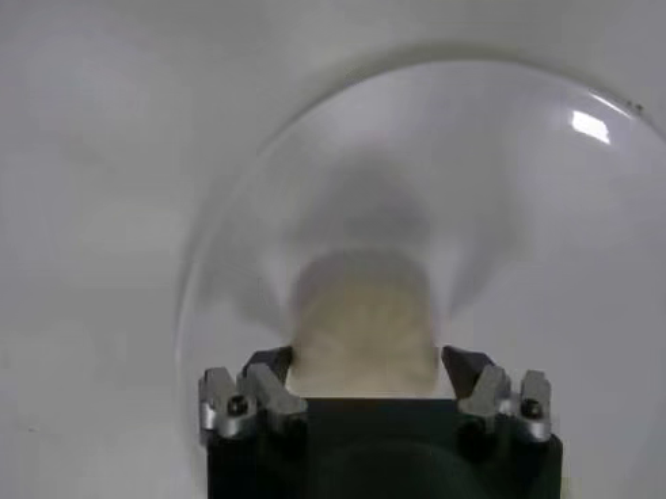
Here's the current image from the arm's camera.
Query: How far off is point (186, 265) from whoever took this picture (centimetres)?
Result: 24.8 cm
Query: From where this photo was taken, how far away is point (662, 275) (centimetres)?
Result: 24.4 cm
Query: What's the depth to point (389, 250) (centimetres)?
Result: 25.0 cm
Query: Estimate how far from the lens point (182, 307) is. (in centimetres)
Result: 23.1 cm
